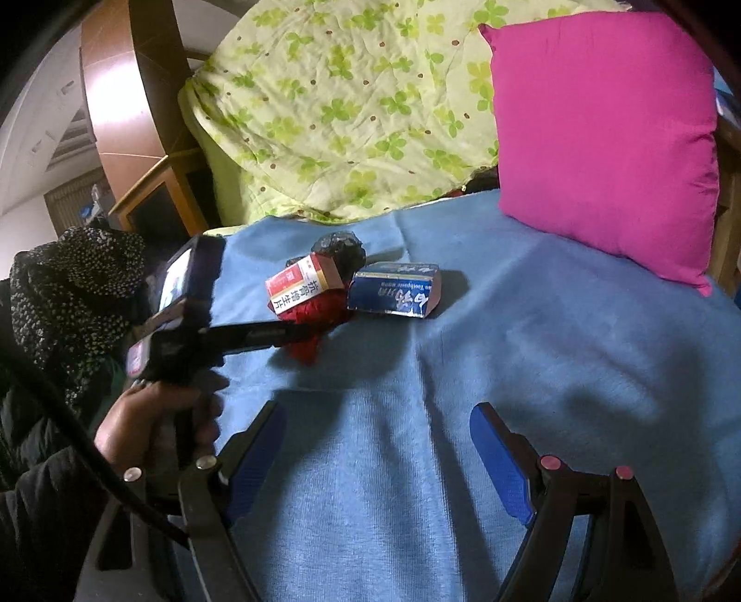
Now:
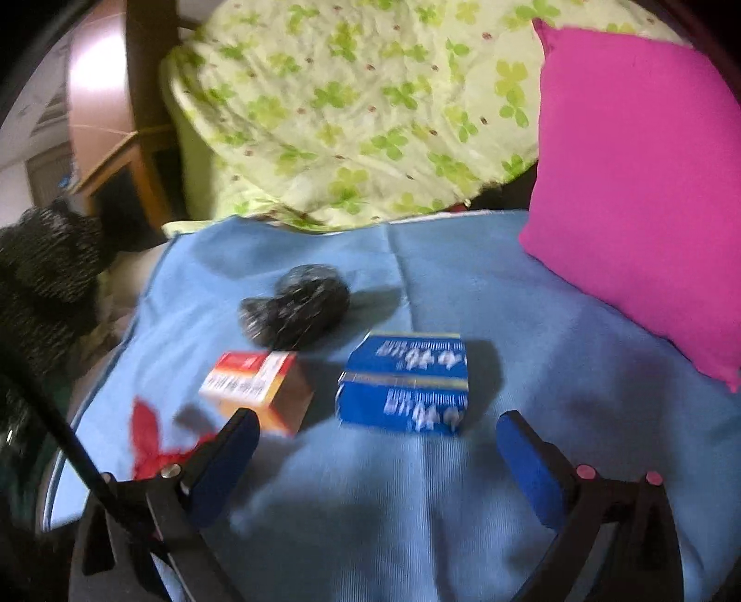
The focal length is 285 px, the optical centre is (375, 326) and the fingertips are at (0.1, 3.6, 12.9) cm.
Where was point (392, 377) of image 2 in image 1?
[385, 273]
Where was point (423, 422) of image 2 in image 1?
[401, 300]
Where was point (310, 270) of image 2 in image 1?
[335, 235]
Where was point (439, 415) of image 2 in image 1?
[412, 296]
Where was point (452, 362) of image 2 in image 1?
[427, 270]
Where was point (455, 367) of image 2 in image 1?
[428, 272]
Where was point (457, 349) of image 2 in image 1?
[432, 267]
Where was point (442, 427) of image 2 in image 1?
[414, 305]
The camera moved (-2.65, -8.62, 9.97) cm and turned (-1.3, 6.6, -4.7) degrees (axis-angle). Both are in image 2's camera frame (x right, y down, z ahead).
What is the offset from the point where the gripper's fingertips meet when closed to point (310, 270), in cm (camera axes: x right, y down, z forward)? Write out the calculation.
Match in image 1: (335, 235)
Lens distortion: too large to triangulate
Depth by eye ≈ 27.0 cm
Right of the camera ≈ -6.4 cm
Down from the camera ≈ -5.5 cm
Offset = (right, down, depth) - fingertips = (-6.4, -5.5, 27.0) - (0.1, 3.6, 12.9) = (-6.5, -9.1, 14.1) cm
If I closed now, would that point be between the fingertips? no
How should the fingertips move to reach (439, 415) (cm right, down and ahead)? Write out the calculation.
Match in image 1: (412, 296)
Lens distortion: small
With the camera's turn undone = (412, 296) rotated by (1.3, -6.6, 4.7) degrees = (382, 292)
Disparity in y = 292 - 415 = -123 px
Pixels from centre = 292 - 326 = -34 px
Depth = (focal length · move down - pixels from centre · move ahead) / disparity = (285 · (-8.62) - (-34) · 9.97) / (-123) = (-2456.7 - (-338.98)) / (-123) = -2117.72 / (-123) = 17.2 cm
Right of the camera ≈ 4.1 cm
Down from the camera ≈ 5.7 cm
Offset = (right, down, depth) - fingertips = (4.1, 5.7, 17.2) - (0.1, 3.6, 12.9) = (4.0, 2.1, 4.3) cm
If I closed now, would that point be between the fingertips? no
